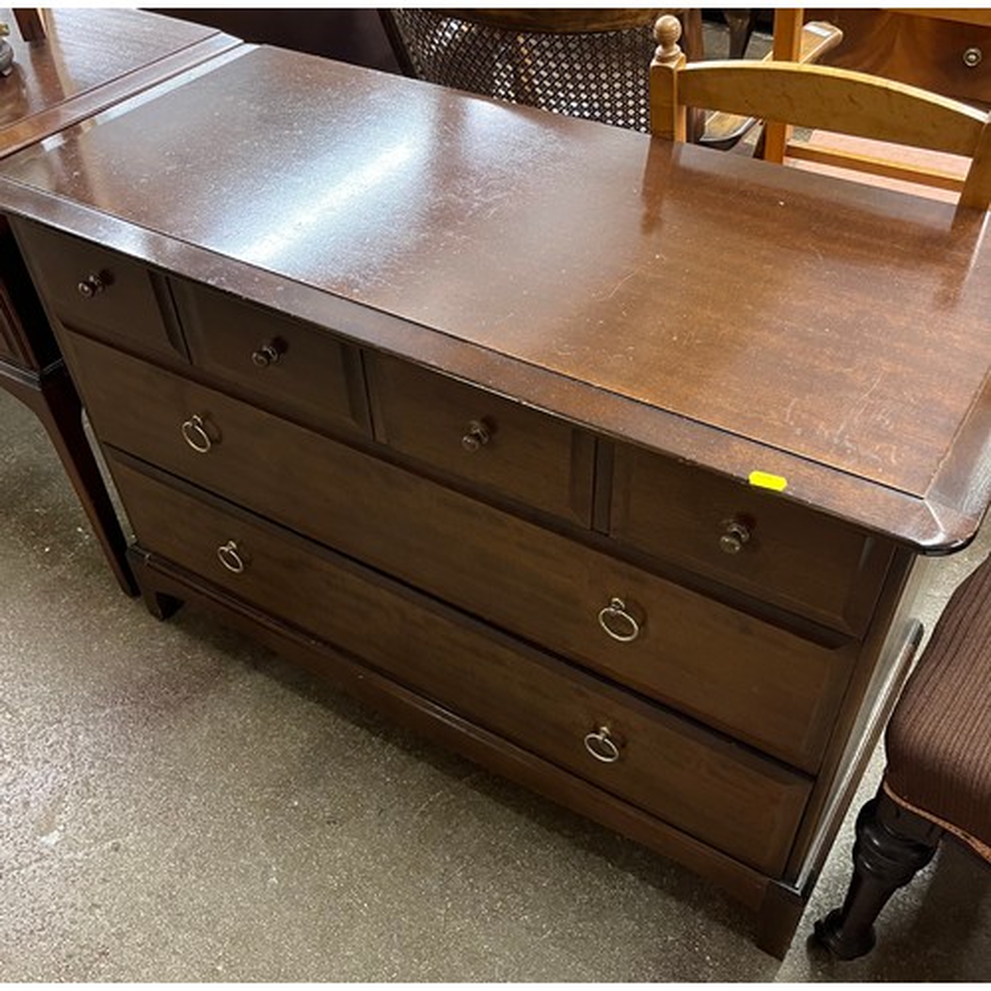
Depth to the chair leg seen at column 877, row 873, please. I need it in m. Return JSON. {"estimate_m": 2.30}
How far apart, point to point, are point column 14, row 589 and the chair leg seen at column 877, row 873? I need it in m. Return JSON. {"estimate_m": 1.78}
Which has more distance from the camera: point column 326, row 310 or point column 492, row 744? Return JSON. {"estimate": "point column 492, row 744"}
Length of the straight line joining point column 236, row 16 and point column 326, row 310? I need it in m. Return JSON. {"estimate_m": 1.34}
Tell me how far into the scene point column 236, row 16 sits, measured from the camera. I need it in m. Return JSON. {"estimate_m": 3.22}
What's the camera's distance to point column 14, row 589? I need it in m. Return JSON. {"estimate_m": 3.19}
